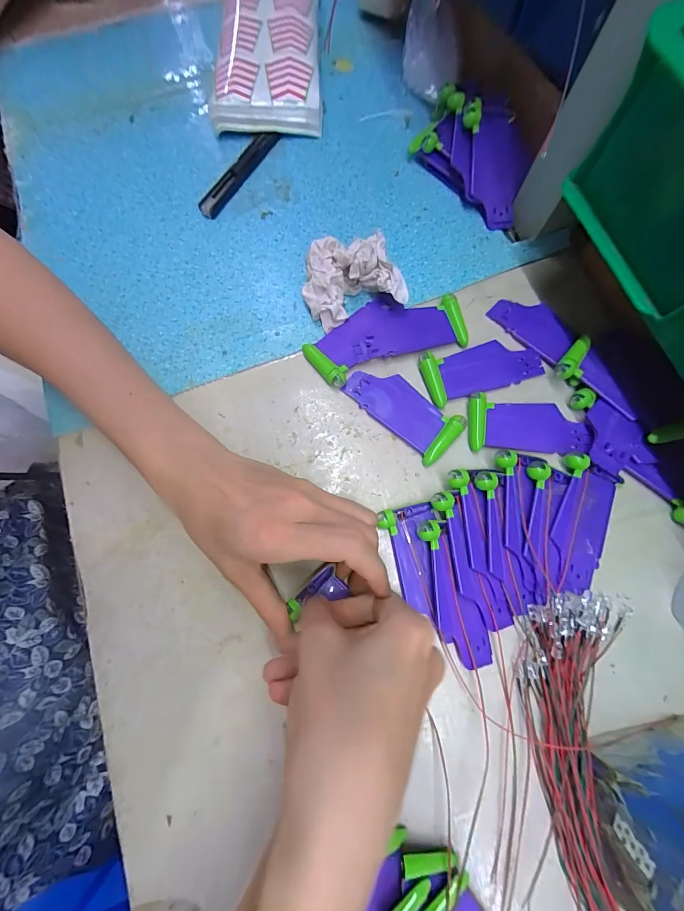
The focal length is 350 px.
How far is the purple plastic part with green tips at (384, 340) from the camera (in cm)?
27.4
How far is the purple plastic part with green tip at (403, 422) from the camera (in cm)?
26.0
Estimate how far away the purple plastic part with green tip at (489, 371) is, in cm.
26.8
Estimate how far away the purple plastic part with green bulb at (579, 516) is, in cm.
23.4
